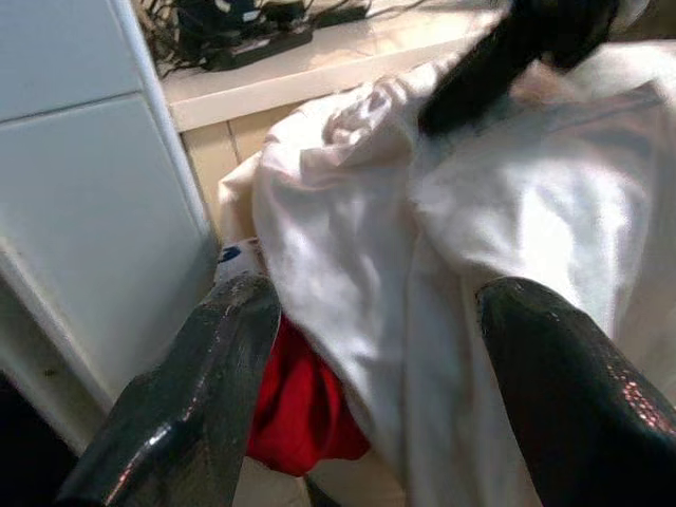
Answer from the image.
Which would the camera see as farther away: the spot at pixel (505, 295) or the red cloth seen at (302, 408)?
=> The red cloth seen at (302, 408)
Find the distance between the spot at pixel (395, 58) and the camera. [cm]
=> About 63.9 centimetres
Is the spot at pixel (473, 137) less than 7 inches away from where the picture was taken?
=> No
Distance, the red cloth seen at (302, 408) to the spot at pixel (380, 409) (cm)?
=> About 4.3 centimetres
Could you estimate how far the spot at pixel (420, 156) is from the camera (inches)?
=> About 10.0 inches
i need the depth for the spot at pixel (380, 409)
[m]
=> About 0.232 metres
